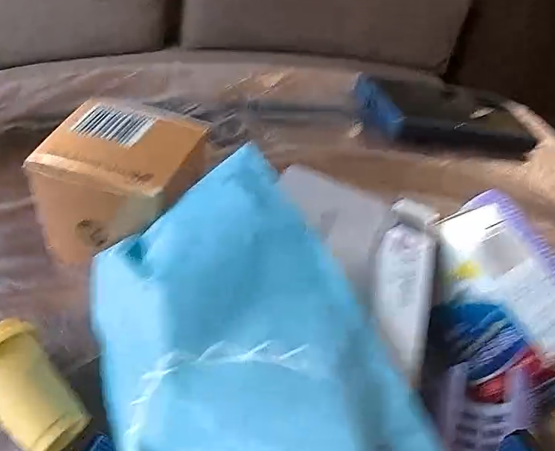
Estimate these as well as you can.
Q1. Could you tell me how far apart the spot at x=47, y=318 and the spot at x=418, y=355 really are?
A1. About 14.2 centimetres, straight-line.

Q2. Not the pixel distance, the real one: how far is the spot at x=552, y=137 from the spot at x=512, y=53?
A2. ~121.3 centimetres

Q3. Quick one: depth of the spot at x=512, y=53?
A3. Approximately 136.3 centimetres.

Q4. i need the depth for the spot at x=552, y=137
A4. It's roughly 40.0 centimetres from the lens.

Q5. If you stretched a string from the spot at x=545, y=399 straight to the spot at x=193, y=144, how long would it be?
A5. Straight line: 18.3 centimetres.

